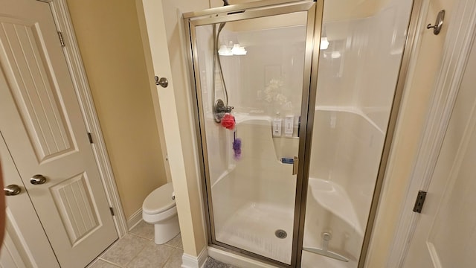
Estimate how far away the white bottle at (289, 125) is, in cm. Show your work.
Edges: (289, 115), (288, 136)
True size: about 19.9 cm
Apparent size = sqrt((289 - 288)^2 + (136 - 115)^2) = 21 px
Focal length: about 190 px
Distance from the camera = focal length * true size / apparent size = 190 * 19.9 / 21 = 180.0 cm
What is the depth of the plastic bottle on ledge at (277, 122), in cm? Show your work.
Edges: (277, 112), (277, 136)
True size: about 23.7 cm
Apparent size = 136 - 112 = 24 px
Distance from the camera = focal length * true size / apparent size = 190 * 23.7 / 24 = 187.6 cm
